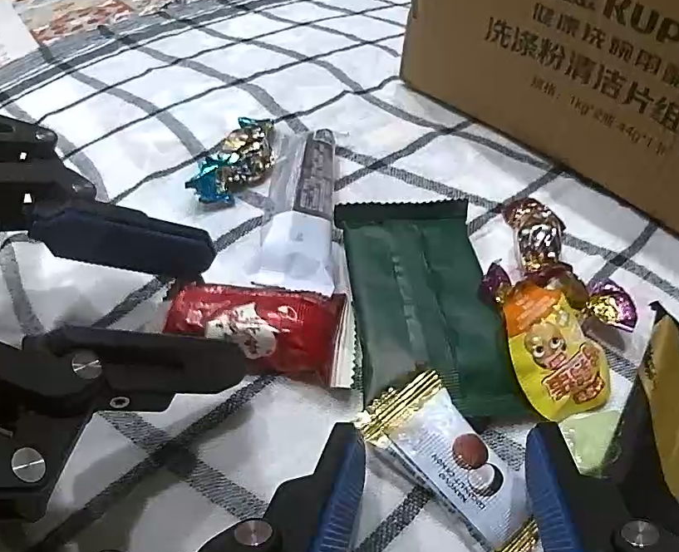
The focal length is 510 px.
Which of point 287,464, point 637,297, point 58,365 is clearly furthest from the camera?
point 637,297

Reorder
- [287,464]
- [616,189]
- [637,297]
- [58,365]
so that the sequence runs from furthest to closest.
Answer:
[616,189]
[637,297]
[287,464]
[58,365]

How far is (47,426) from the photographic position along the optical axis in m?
0.088

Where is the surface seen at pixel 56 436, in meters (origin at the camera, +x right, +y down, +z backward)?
(-0.058, 0.030, -0.088)

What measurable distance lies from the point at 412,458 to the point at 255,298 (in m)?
0.064

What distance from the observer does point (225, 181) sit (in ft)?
0.684

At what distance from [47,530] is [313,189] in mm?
147

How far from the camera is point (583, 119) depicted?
0.211 m

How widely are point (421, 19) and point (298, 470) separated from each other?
0.744 ft

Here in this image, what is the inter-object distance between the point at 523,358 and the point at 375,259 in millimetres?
60

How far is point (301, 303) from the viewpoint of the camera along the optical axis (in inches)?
5.94

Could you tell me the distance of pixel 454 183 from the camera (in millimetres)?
223

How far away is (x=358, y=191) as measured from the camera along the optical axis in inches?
8.51

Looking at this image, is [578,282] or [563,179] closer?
[578,282]

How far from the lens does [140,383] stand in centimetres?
11.2

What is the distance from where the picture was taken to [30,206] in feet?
0.417

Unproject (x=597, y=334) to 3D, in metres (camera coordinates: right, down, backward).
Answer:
(0.087, 0.020, -0.157)

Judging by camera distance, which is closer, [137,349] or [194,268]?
[137,349]

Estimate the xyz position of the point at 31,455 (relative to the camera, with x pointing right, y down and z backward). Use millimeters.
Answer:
(-60, 32, -80)

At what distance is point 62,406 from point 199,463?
52 millimetres

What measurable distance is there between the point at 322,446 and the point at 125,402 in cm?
5.6

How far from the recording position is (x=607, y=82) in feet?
0.628
